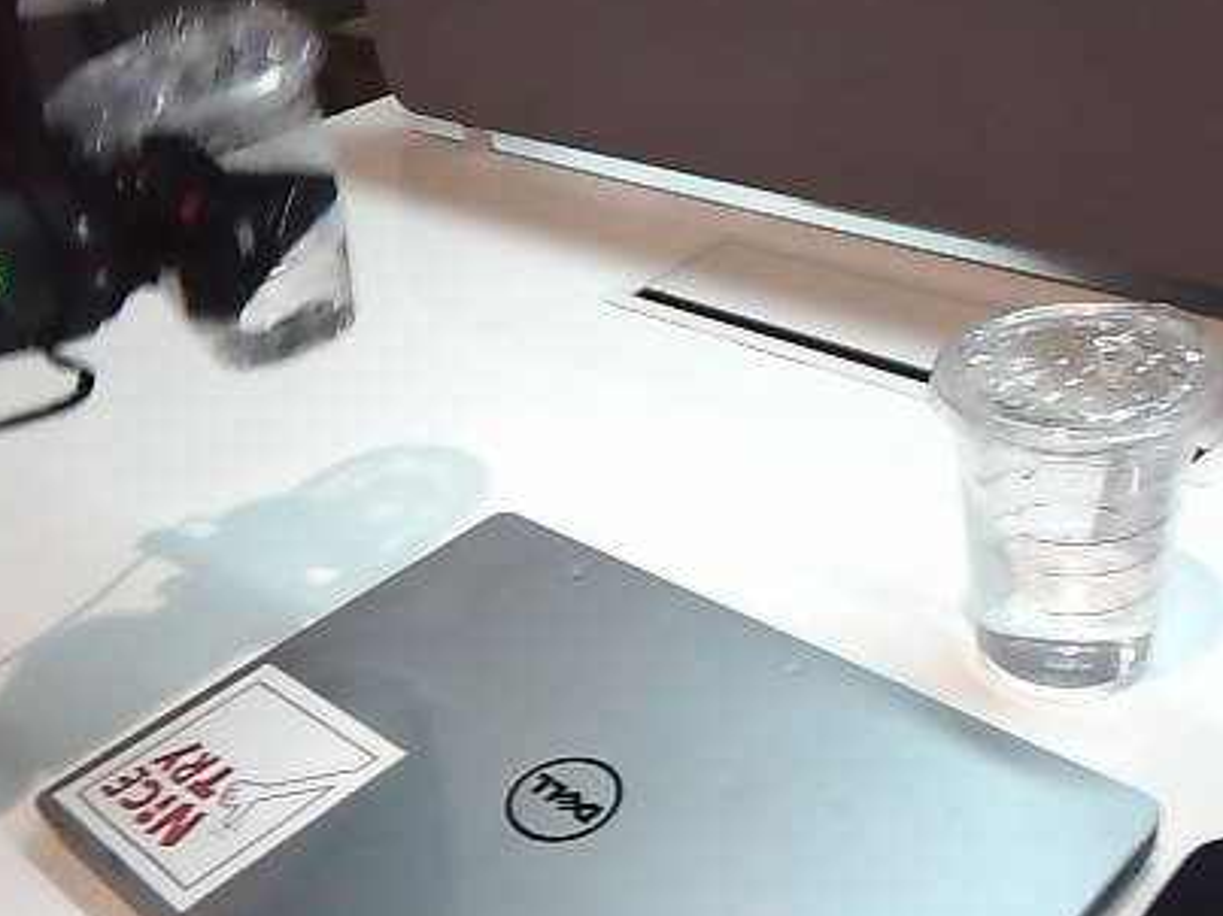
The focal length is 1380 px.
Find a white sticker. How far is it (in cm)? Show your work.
Location: (259, 762)
Endpoints: (118, 853), (337, 707)
Span in pixels = sqrt((337 - 118)**2 + (853 - 707)**2) = 263 px
True span ~ 9.1 cm
Depth = focal length * true span / span in pixels = 1380 * 9.1 / 263 = 47.7 cm
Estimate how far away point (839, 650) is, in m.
0.55
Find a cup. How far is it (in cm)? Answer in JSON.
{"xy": [1075, 401], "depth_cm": 45.0}
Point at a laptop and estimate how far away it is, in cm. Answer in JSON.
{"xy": [535, 817], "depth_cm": 46.8}
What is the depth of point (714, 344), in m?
0.79
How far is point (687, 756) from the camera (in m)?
0.48
